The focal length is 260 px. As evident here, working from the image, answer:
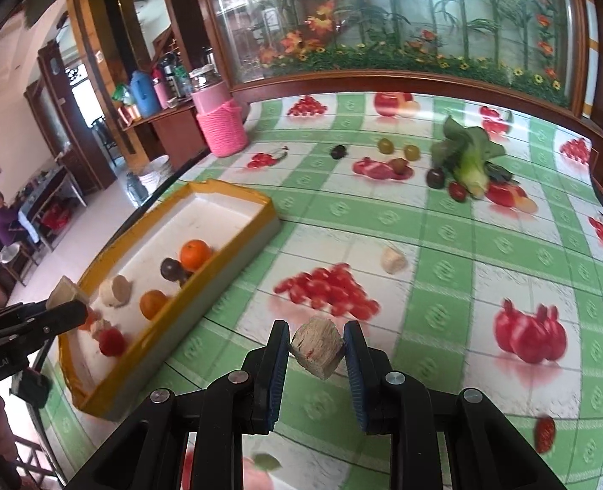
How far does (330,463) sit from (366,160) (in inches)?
14.56

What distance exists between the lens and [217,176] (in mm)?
429

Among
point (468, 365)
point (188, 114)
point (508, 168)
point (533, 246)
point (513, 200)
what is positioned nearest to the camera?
point (468, 365)

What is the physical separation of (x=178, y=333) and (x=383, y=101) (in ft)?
1.63

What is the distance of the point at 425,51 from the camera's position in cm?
80.8

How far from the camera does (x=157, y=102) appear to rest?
4.450 feet

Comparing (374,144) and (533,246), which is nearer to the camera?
(533,246)

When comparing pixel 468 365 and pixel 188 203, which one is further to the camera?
pixel 188 203

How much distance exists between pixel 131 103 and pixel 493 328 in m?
2.13

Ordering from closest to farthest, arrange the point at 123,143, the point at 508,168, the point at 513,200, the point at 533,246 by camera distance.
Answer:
1. the point at 533,246
2. the point at 513,200
3. the point at 508,168
4. the point at 123,143

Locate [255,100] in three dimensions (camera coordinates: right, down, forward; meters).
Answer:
(-0.257, -0.786, 1.246)

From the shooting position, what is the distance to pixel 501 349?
0.15 meters

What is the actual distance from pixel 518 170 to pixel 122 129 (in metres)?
2.43

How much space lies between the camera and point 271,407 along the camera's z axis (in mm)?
69

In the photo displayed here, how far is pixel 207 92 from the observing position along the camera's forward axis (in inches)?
15.04

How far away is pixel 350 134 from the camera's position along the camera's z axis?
0.44 meters

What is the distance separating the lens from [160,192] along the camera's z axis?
43.0cm

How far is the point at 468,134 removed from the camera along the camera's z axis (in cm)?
26.3

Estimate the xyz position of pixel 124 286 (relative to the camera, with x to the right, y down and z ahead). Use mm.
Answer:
(-223, 48, 270)

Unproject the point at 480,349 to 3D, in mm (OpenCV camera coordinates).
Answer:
(141, 80, 157)

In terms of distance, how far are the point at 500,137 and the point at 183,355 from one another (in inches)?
22.25

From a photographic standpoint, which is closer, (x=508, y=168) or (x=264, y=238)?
(x=264, y=238)

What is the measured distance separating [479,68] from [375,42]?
1.592 feet
